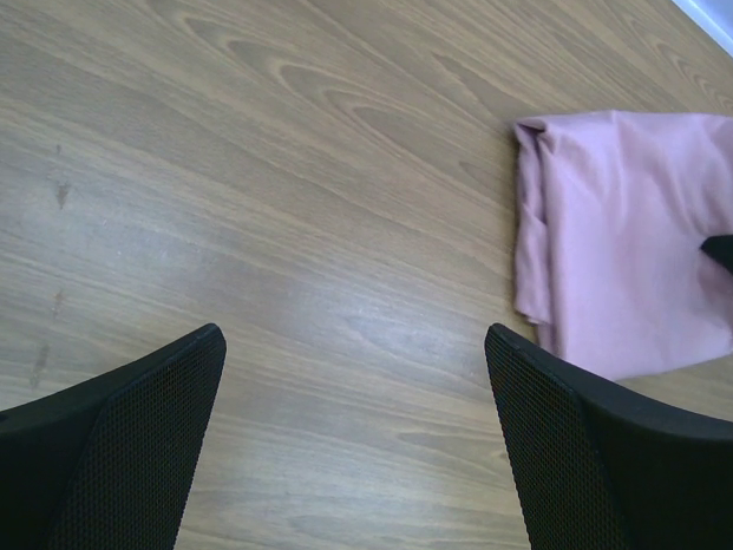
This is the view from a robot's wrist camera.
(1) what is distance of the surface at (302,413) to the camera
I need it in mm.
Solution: The camera is 304 mm from the surface at (302,413).
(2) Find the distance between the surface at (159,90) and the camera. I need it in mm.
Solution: Its depth is about 279 mm.
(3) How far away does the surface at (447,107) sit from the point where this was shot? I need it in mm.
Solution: The camera is 367 mm from the surface at (447,107).
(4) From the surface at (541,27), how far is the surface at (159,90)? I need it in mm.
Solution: About 335 mm apart.
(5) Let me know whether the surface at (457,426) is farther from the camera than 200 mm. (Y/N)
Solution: Y.
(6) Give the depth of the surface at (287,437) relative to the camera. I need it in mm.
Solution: 299 mm.
